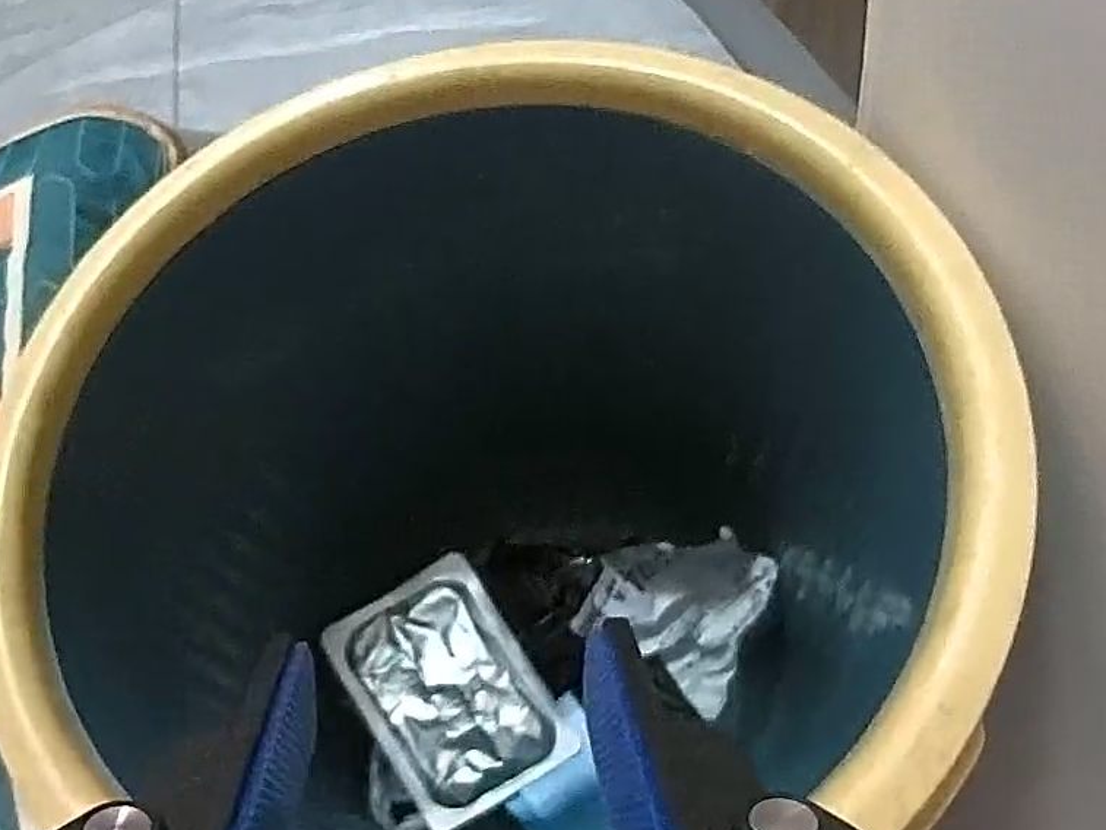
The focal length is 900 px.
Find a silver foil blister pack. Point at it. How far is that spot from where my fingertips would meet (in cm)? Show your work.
Where the fingertips would meet: pixel (462, 684), depth ≈ 12.9 cm
Silver foil blister pack: pixel (447, 712), depth ≈ 34.2 cm
Ahead = object depth - fingertip depth = 34.2 - 12.9 = 21.3 cm
Right of the fingertips ≈ -0.4 cm
Down from the fingertips ≈ 7.2 cm
Distance = √(ahead² + right² + down²) = √(21.3² + (-0.4)² + 7.2²) = 22.5 cm
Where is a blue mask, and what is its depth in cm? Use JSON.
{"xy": [571, 821], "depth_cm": 34.8}
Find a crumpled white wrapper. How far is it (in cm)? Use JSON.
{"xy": [688, 610], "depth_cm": 35.1}
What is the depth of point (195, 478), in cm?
28.8
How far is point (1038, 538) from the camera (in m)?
0.199
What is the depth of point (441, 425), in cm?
35.6
